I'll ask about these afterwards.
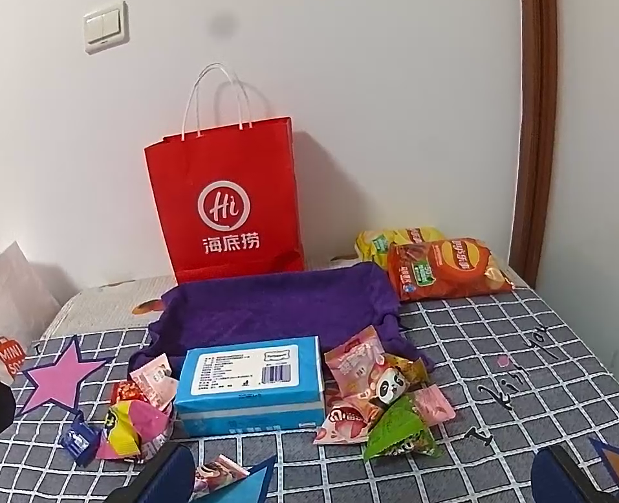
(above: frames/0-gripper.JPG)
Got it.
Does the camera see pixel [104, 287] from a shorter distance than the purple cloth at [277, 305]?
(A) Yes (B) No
B
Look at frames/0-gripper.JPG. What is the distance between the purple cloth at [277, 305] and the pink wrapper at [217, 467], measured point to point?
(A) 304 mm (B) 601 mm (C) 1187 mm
A
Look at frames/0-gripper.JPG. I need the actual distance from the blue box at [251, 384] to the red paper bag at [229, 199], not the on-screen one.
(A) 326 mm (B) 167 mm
A
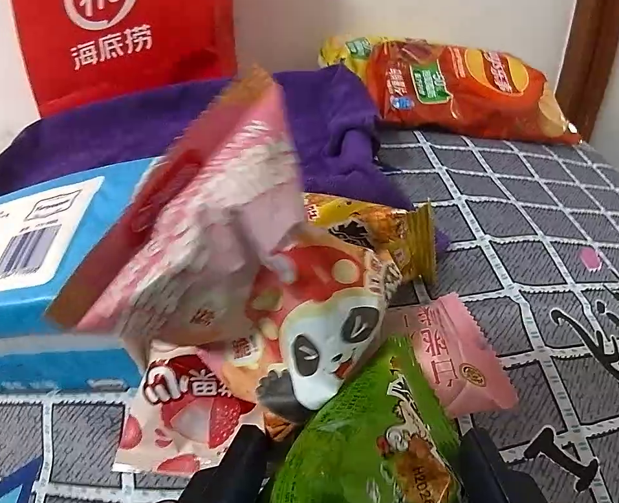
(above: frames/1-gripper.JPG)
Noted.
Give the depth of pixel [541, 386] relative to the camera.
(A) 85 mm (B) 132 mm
B
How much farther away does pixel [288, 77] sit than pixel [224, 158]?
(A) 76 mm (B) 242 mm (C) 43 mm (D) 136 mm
B
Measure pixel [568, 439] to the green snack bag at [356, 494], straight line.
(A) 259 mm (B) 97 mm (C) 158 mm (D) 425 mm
B
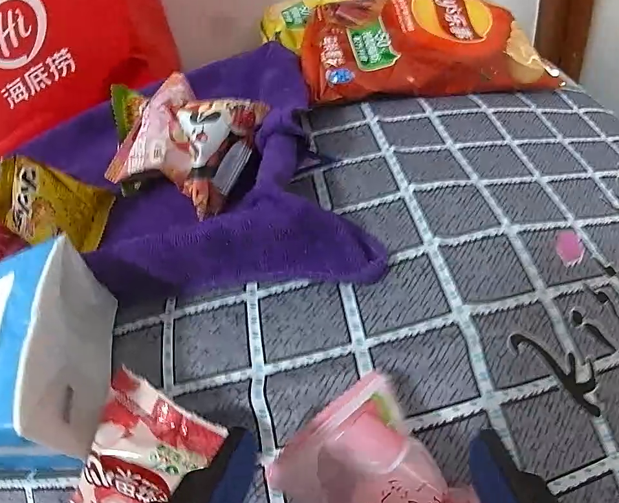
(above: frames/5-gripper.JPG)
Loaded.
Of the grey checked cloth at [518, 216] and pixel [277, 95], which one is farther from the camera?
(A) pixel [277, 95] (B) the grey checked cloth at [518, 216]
A
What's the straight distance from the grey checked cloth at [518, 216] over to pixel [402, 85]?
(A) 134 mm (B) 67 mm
A
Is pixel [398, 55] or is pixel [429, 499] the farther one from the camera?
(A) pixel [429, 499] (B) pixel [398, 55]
B
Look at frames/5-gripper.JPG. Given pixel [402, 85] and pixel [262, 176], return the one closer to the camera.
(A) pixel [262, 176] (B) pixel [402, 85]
A
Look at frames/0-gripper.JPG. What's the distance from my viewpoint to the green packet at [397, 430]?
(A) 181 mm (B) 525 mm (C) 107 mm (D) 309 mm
D
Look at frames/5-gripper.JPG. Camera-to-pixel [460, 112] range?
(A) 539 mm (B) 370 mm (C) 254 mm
C
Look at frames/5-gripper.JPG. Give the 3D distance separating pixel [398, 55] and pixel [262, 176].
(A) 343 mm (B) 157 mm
B
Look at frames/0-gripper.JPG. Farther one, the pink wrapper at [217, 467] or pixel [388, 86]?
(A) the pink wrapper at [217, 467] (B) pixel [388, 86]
B
